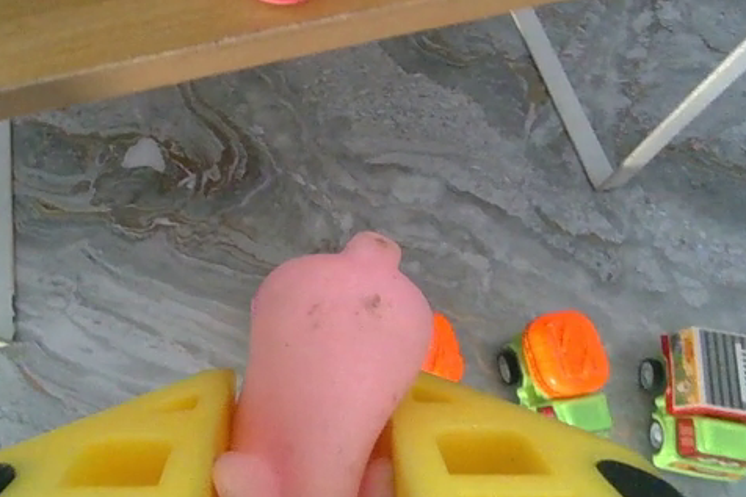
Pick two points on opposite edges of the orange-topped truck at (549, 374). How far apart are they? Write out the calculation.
True size ≈ 4.2 cm
Edge pixels: (501, 377), (609, 371)
Apparent size = √((609 − 501)² + (377 − 371)²) = 108 px
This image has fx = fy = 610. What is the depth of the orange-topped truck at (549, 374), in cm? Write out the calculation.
Distance from the camera = focal length × true size / apparent size = 610 × 4.2 / 108 = 23.7 cm
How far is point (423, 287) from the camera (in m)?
0.269
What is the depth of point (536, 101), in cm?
30.8
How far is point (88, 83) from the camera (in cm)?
13.4
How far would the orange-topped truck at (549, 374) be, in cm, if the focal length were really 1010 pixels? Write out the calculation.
Distance from the camera = focal length × true size / apparent size = 1010 × 4.2 / 108 = 39.3 cm
